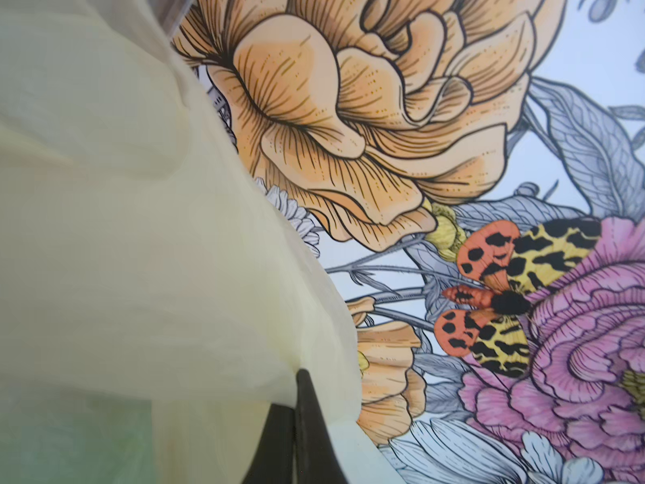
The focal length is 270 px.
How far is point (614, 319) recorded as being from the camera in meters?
0.24

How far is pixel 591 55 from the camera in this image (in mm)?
176

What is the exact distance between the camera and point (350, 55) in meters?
0.20

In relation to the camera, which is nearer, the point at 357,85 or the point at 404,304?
the point at 357,85

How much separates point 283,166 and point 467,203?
0.506 ft

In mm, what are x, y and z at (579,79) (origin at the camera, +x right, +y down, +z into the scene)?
(157, -94, 182)

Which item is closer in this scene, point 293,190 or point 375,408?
point 293,190

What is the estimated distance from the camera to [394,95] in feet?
0.66

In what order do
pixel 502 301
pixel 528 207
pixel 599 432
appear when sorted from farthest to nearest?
1. pixel 599 432
2. pixel 502 301
3. pixel 528 207

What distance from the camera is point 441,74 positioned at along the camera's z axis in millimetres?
192

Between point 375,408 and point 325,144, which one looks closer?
point 325,144

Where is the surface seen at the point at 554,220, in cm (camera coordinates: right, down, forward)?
(17.0, -1.5, 21.9)

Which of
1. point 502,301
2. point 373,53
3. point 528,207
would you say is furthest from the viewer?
point 502,301

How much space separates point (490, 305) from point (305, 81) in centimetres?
23.9

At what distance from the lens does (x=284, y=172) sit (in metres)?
0.24

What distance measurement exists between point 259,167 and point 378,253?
0.440 ft

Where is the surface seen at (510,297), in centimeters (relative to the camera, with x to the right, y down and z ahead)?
(15.9, 4.4, 25.2)

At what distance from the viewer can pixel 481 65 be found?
0.611ft

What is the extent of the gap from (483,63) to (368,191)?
4.26 inches

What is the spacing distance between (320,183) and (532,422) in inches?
12.32

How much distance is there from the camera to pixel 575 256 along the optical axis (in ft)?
0.75

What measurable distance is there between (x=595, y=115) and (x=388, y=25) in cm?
14.1

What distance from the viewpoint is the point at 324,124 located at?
22.0 centimetres
